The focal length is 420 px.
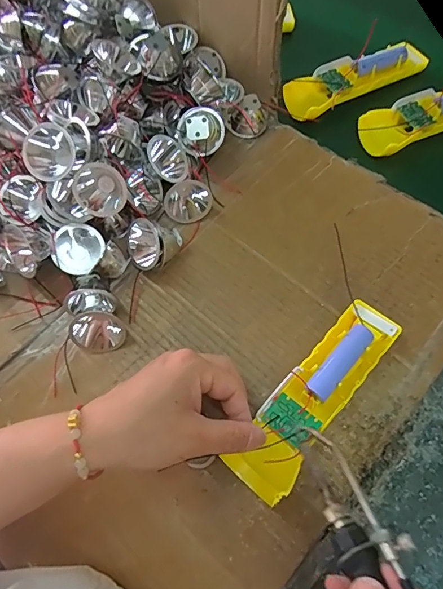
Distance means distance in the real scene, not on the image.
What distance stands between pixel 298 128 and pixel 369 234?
141mm

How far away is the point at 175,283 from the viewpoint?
37.3 cm

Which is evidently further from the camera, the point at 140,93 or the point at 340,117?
the point at 340,117

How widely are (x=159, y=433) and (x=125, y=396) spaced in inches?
1.23

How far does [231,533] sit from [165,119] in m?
0.352

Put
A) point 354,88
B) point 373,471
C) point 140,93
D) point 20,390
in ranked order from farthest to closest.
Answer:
point 354,88
point 140,93
point 20,390
point 373,471

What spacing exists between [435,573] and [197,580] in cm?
15.5

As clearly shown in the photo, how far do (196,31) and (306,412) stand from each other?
36.9cm

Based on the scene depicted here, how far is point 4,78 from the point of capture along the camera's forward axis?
16.86 inches

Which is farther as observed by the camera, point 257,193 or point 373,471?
point 257,193

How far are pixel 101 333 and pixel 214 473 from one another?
0.140 meters

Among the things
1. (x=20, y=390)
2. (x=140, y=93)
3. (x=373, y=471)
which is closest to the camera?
(x=373, y=471)

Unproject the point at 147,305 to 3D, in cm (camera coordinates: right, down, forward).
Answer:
(-6.4, 0.9, 36.9)

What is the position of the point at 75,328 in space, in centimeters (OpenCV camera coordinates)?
(-11.3, 2.6, 32.8)

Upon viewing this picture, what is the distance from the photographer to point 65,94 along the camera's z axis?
377mm

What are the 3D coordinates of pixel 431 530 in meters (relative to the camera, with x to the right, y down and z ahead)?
(0.140, 0.158, 0.282)

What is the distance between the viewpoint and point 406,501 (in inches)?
11.47

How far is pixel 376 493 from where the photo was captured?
29.5cm

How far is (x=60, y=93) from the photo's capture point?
374 millimetres

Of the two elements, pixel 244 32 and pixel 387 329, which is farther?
pixel 244 32

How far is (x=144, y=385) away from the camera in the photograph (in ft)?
0.848

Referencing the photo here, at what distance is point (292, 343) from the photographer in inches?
13.40

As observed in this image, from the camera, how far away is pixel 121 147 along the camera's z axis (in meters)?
0.368
